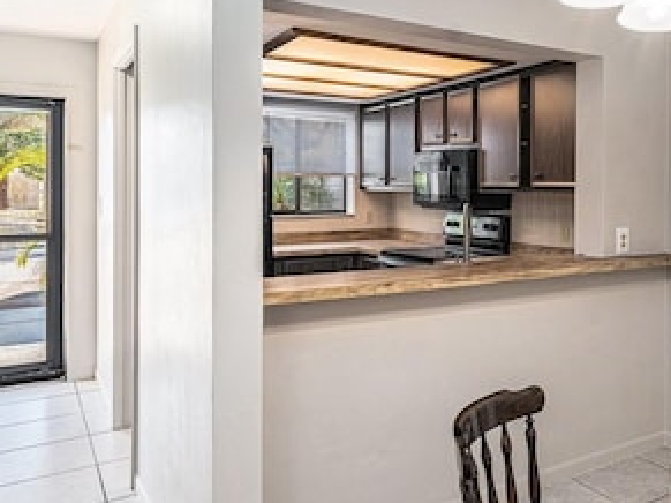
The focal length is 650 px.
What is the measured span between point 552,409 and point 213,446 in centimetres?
166

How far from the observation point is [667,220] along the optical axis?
10.5 ft

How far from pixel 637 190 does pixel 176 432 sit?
235 cm

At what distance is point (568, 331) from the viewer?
3.01 metres

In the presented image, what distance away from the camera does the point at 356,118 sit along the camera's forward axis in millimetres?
6223

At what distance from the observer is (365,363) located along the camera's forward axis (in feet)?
8.55

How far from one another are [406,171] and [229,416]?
3.57 m

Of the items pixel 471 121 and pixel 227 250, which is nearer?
pixel 227 250

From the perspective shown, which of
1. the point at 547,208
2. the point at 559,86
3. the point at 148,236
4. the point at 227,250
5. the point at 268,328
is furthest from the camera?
the point at 547,208

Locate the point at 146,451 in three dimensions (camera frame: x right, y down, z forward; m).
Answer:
(-0.75, 0.83, 3.13)

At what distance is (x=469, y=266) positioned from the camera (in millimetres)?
2841

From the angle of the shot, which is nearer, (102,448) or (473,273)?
(473,273)

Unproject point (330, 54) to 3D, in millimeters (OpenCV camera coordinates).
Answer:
(-9, -1183, 3902)

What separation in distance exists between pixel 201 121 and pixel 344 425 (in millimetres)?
1252

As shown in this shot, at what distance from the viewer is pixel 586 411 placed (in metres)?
3.11

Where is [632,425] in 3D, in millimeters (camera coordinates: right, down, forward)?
(1542, 906, 3237)

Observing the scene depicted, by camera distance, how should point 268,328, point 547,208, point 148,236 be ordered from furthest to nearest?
point 547,208, point 148,236, point 268,328

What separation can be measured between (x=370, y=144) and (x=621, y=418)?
3.53 m

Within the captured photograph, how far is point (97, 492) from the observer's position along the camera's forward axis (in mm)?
3391

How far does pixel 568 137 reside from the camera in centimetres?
348

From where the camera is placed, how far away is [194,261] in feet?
7.24

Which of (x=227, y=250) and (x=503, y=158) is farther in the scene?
(x=503, y=158)

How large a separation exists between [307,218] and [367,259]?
118cm
